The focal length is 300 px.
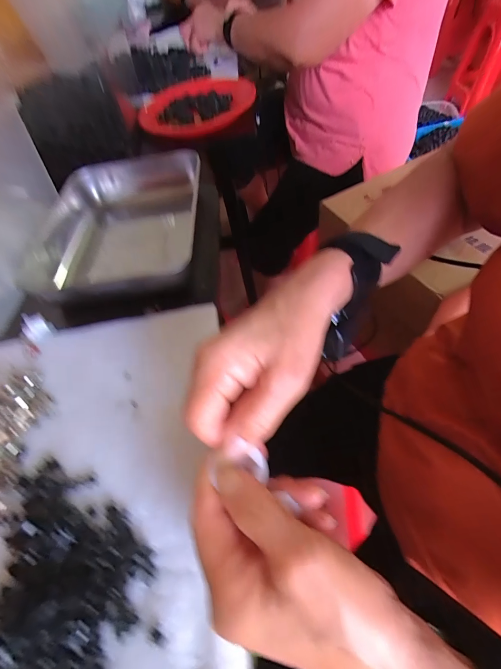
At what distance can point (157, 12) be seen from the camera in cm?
137.3

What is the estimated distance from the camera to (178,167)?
1.551 feet

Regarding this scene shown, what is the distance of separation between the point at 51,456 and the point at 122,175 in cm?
40.5

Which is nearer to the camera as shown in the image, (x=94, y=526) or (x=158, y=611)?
(x=158, y=611)

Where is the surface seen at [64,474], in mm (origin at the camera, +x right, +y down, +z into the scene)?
(-149, 113, 239)

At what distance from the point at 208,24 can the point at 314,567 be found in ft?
3.540

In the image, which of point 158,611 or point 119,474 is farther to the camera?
point 119,474

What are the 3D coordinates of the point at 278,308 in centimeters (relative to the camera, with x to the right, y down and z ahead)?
(1.8, -1.5, 18.6)

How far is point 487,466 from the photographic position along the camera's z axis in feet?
0.718

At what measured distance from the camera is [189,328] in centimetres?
29.1

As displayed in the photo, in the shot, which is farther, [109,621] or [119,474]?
[119,474]

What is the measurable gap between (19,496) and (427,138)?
1.706 meters

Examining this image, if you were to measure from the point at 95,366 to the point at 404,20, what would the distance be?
904 mm

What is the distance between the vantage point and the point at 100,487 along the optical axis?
9.05 inches

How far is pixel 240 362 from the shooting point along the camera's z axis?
16.7cm

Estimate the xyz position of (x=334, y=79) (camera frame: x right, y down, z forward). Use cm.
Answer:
(18.6, -55.3, 69.6)

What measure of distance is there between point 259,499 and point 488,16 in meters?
2.885

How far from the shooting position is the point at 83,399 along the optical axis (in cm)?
27.9

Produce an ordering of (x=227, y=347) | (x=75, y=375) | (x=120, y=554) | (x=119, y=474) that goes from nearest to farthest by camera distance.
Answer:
1. (x=227, y=347)
2. (x=120, y=554)
3. (x=119, y=474)
4. (x=75, y=375)

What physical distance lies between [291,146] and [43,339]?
0.833m

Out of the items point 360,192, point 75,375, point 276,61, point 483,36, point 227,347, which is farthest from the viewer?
point 483,36

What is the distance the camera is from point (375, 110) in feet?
2.632

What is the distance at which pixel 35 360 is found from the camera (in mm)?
316
